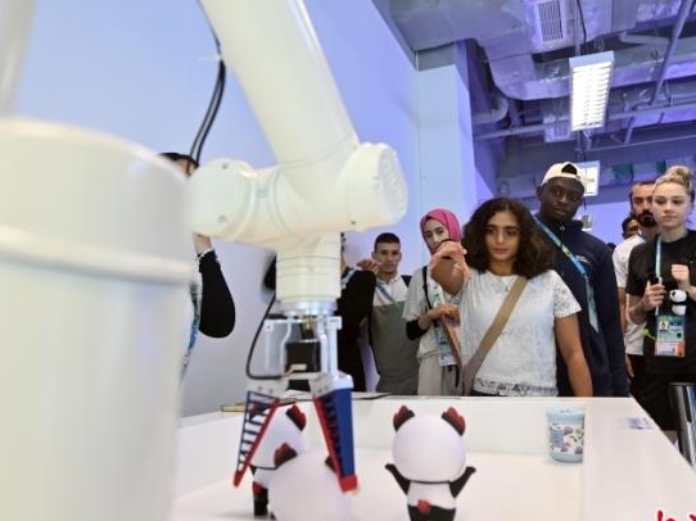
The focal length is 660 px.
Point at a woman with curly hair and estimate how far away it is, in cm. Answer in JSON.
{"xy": [533, 313], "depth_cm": 216.6}
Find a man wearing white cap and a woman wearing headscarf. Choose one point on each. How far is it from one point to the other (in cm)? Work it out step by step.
Man wearing white cap: at (583, 280), depth ~ 255.7 cm
Woman wearing headscarf: at (434, 313), depth ~ 274.3 cm
Gap in the image plane ~ 56.3 cm
Depth gap = 274.3 - 255.7 = 18.6 cm
Straight-line distance = sqrt(gap in the image plane**2 + depth gap**2) = sqrt(56.3**2 + 18.6**2) = 59.3 cm
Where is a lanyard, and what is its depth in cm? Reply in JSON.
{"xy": [578, 268], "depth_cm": 256.8}
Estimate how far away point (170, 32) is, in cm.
236.6
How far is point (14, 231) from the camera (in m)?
0.68
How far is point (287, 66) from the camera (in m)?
0.95
